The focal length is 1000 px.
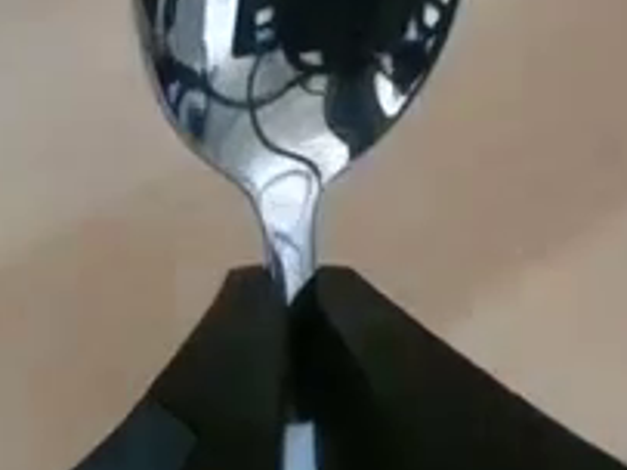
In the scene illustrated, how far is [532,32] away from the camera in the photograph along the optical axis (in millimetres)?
178

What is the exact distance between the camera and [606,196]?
0.18 m

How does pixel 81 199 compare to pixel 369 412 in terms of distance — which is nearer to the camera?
pixel 369 412

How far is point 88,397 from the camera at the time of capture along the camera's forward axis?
152mm

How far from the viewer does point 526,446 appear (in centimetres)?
7.0

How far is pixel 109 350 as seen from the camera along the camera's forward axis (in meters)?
0.15

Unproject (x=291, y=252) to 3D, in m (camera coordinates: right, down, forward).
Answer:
(-0.003, 0.002, 0.111)

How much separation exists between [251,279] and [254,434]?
0.04 metres

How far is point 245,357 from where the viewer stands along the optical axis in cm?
8.2

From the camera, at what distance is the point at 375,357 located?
8.4 cm

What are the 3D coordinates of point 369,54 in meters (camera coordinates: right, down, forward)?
(0.006, -0.019, 0.107)

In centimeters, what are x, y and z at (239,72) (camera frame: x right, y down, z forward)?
(-0.8, -1.7, 10.7)

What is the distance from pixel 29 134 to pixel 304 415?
0.08 meters

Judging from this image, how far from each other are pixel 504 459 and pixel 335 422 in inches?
0.74

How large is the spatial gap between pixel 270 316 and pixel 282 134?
0.03 metres

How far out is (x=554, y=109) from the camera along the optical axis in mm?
179

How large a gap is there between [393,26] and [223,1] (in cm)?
1.8

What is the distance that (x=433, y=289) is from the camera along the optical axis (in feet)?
0.56
